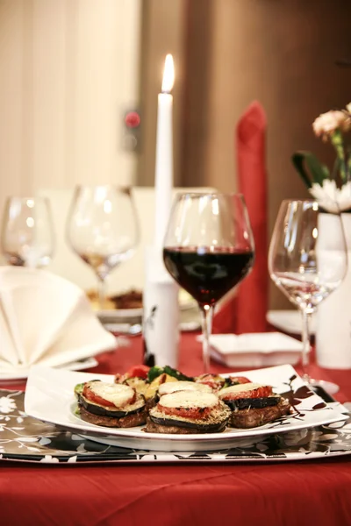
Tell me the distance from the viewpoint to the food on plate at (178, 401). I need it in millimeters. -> Around 1013mm.
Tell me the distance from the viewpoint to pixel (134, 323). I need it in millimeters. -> Around 1694mm.
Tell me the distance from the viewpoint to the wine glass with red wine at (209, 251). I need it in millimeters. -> Around 1300mm.
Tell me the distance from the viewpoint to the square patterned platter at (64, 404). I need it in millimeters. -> Around 1093mm.
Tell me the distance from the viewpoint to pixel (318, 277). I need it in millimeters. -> Around 1314mm.
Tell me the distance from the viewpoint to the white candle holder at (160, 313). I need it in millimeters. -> Around 1388mm.
